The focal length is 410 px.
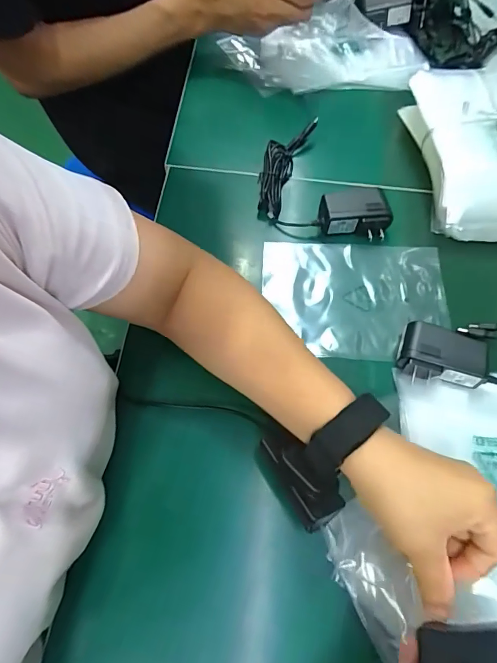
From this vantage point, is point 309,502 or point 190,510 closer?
point 309,502

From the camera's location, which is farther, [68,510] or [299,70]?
[299,70]

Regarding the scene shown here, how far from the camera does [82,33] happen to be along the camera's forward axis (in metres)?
0.47

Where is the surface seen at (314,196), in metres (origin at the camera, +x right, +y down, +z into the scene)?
(0.077, -0.157, 0.473)

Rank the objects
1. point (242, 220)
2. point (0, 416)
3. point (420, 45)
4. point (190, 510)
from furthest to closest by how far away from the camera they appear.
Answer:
1. point (420, 45)
2. point (242, 220)
3. point (190, 510)
4. point (0, 416)

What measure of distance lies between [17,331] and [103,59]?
425 millimetres

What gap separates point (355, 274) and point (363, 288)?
0.055 ft

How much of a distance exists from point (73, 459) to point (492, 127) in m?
0.50

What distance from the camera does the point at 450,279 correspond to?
1.607 feet

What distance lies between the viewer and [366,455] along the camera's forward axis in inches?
9.88

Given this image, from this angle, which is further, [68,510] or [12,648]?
[68,510]

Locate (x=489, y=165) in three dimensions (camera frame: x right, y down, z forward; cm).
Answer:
(25.5, -17.5, 43.1)

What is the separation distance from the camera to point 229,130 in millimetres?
569

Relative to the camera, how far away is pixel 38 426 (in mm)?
221

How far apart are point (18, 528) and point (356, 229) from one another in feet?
1.28

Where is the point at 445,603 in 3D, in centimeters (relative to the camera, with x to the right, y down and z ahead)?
(11.7, 16.2, 24.3)

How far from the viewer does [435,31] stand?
1.805ft

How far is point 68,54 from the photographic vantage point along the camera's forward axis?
0.47 m

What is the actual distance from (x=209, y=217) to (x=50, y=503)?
0.35 m

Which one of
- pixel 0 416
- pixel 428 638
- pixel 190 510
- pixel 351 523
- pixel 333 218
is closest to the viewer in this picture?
pixel 0 416

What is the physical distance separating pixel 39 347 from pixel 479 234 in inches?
17.03

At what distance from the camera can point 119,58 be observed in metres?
0.49

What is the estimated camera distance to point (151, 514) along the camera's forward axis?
1.210 feet
